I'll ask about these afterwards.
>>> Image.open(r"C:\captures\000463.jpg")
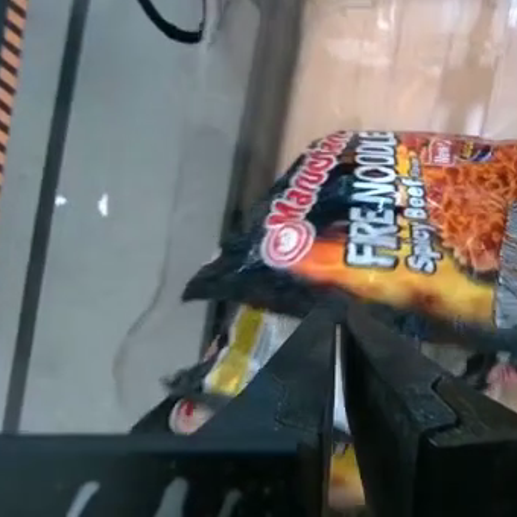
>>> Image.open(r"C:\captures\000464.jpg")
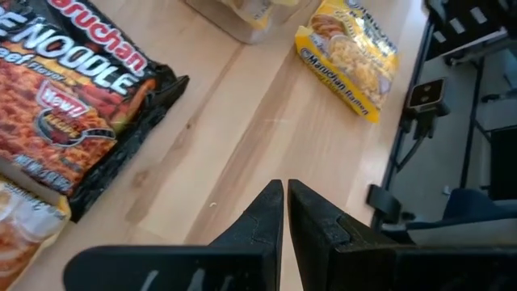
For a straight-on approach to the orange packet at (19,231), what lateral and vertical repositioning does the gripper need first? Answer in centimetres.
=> Left 14 centimetres, then down 3 centimetres.
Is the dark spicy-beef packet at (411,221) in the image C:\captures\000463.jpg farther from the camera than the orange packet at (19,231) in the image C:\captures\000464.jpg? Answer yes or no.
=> Yes.
